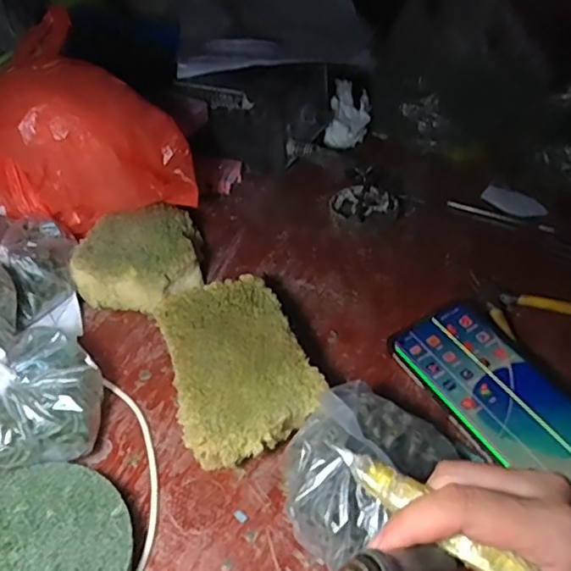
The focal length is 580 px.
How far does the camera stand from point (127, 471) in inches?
14.89

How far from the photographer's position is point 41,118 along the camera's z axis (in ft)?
1.347

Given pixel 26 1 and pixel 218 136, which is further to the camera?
pixel 26 1

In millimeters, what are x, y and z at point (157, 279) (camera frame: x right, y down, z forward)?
(-102, -4, 461)

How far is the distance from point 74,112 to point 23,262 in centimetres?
12.3

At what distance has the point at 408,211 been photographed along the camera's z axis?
59.4cm

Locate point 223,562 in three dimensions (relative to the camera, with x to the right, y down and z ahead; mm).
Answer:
(-36, 161, 335)

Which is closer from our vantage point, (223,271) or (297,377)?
(297,377)

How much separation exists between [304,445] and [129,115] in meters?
0.289

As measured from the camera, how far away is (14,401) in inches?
13.59

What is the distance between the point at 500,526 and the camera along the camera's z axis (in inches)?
9.53

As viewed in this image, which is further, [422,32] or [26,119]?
[422,32]

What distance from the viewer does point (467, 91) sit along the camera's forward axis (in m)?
0.633

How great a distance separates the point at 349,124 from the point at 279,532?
47.1 cm

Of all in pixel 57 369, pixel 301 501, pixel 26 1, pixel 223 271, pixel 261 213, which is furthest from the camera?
pixel 26 1

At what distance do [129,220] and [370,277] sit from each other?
0.222 metres

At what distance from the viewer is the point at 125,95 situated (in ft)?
1.530

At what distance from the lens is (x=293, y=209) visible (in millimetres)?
596

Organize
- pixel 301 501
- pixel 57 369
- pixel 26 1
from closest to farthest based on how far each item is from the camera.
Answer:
1. pixel 301 501
2. pixel 57 369
3. pixel 26 1

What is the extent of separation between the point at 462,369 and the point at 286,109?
0.344 m

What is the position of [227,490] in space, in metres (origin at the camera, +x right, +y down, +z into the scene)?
(-0.037, 0.131, 0.369)

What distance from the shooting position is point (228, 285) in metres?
0.451

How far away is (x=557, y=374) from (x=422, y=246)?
17.9 cm
